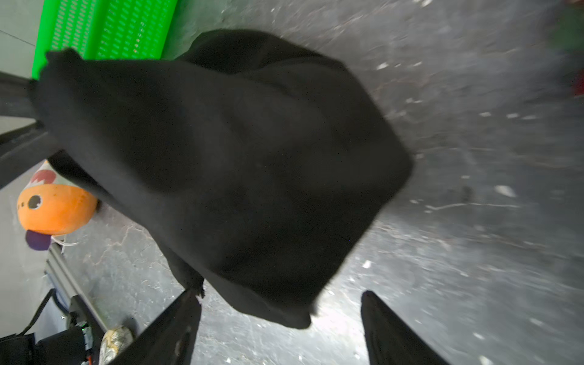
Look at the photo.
What two moves in the plane at right angles to the fingers would put the TCP in line with the green basket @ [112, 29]?
0.218m to the left / 0.135m up
how far ahead along the gripper direction is the green basket
approx. 0.251m
